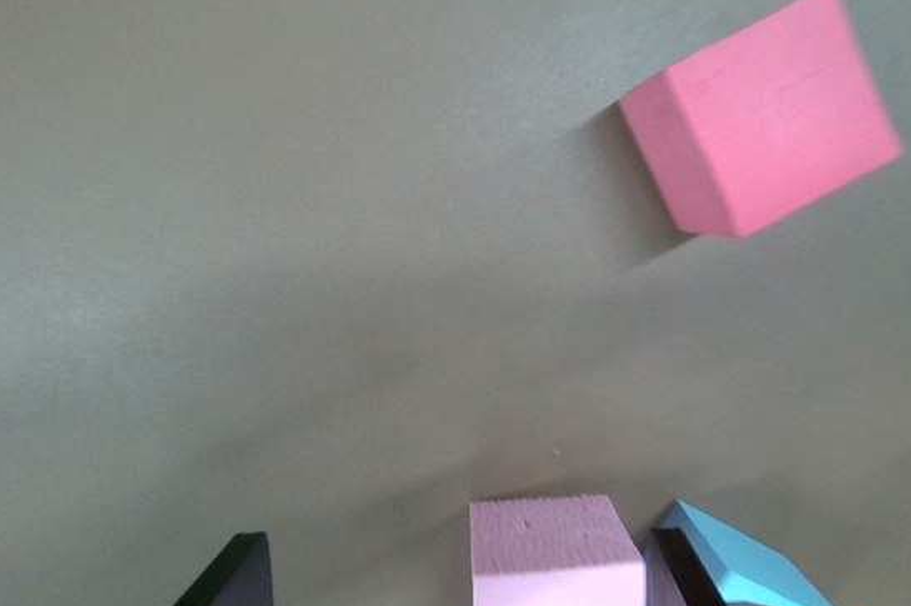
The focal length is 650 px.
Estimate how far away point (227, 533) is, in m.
0.27
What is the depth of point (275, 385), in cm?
26.4
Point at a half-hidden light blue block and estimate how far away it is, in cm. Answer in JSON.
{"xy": [750, 581], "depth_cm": 23.2}
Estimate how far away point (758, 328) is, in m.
0.27
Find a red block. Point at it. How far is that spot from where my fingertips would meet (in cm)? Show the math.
Where the fingertips would meet: at (461, 541), depth ≈ 16.4 cm
Red block: at (756, 114), depth ≈ 20.3 cm
Forward = object depth − fingertip depth = 20.3 − 16.4 = 3.9 cm
Right of the fingertips ≈ 9.1 cm
Down from the fingertips ≈ -12.1 cm
Distance = √(forward² + right² + down²) = √(3.9² + 9.1² + (-12.1)²) = 15.6 cm
